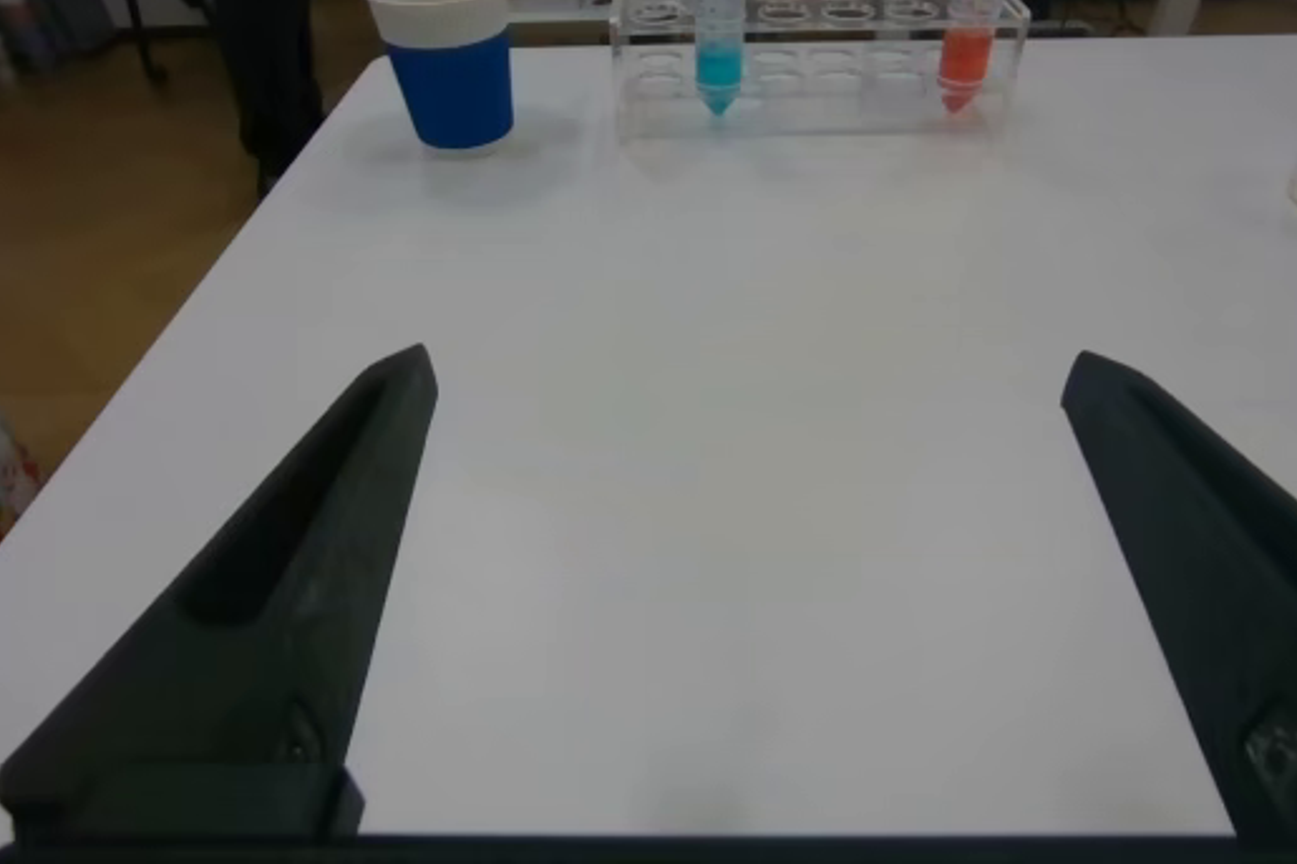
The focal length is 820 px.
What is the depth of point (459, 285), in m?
0.391
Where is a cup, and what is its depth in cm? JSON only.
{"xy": [439, 6], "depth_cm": 41.9}
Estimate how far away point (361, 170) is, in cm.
48.0
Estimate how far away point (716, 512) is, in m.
0.287
